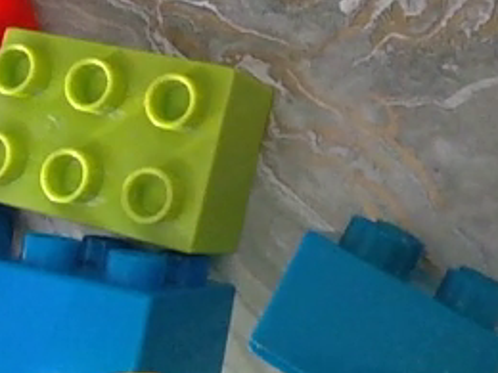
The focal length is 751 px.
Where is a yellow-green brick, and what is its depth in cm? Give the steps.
Position in the image: (121, 138)
Edge pixels: (94, 228), (139, 50)
Size in pixels = sqrt((139 - 94)**2 + (228 - 50)**2) = 184 px
True size ~ 3.1 cm
Depth = focal length * true size / size in pixels = 751 * 3.1 / 184 = 12.7 cm
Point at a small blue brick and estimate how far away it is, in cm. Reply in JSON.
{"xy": [378, 343], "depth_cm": 10.0}
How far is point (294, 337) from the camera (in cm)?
10.2
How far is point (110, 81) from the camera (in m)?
0.126
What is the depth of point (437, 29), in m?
0.138
